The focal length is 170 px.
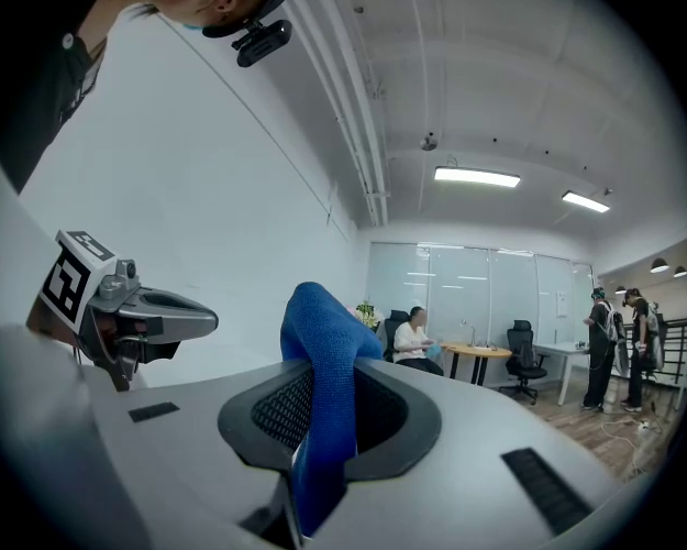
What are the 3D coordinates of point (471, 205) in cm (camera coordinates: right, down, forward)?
(237.7, -129.3, 254.3)

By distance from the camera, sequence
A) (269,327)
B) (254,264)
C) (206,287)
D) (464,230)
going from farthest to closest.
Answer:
1. (464,230)
2. (269,327)
3. (254,264)
4. (206,287)

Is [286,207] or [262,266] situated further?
[286,207]

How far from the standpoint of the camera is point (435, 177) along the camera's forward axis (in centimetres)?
177.5

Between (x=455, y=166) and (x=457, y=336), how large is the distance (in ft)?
8.076

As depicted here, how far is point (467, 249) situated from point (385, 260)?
146.1 centimetres

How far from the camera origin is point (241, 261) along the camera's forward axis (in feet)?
2.815

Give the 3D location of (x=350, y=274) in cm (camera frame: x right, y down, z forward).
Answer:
(11.0, -0.8, 277.4)

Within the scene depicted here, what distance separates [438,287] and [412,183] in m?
1.924

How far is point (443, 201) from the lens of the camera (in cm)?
271.2

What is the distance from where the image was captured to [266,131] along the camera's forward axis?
2.850ft

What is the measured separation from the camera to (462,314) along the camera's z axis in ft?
7.573

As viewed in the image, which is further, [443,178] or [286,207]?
[443,178]

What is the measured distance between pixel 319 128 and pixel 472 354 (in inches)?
118.72

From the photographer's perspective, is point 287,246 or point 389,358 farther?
point 389,358

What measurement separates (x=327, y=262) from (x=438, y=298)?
6.186 ft

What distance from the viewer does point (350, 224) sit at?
2.628 meters

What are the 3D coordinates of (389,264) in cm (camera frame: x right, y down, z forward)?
(79.9, -18.0, 282.6)

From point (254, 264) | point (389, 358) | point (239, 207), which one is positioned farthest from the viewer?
point (389, 358)

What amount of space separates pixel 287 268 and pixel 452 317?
253.3 cm

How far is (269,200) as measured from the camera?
102.3cm

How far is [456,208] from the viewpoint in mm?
2623

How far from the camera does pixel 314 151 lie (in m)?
1.466
